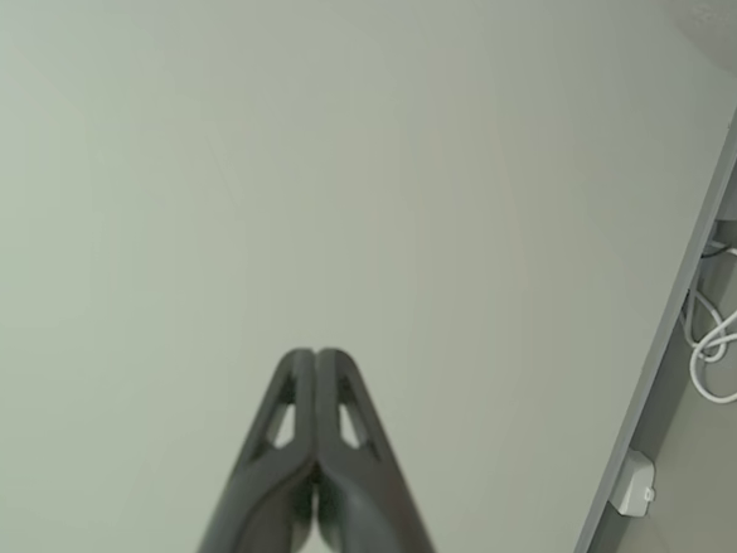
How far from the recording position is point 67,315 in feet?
2.503

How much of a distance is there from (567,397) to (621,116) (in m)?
0.370

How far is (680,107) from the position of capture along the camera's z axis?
70.9cm

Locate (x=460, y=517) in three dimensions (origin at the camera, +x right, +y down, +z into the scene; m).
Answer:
(0.142, 0.374, 0.934)

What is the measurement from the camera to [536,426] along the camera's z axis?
0.872 m

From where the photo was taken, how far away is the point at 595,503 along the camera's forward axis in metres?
0.933

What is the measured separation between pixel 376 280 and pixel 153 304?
0.933 ft

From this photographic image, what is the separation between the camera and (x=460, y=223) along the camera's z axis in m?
0.746

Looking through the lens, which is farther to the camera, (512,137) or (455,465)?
(455,465)

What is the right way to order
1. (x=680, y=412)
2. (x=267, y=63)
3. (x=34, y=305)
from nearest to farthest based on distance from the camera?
(x=267, y=63), (x=34, y=305), (x=680, y=412)

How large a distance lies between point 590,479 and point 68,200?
2.675ft

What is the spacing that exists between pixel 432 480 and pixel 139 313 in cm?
48.5

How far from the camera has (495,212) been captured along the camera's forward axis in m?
0.743

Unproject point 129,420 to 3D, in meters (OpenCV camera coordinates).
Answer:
(-0.340, 0.203, 0.831)

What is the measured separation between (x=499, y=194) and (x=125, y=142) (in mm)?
430

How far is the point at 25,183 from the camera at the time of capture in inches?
27.34

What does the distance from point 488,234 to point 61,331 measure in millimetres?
557

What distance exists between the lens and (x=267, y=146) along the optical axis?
2.286 feet

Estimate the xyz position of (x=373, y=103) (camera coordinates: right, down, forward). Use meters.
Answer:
(0.003, -0.185, 0.687)

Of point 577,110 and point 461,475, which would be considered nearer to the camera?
point 577,110

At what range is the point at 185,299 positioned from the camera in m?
0.764

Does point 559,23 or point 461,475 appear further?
point 461,475

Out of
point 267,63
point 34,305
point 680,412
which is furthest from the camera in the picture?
point 680,412
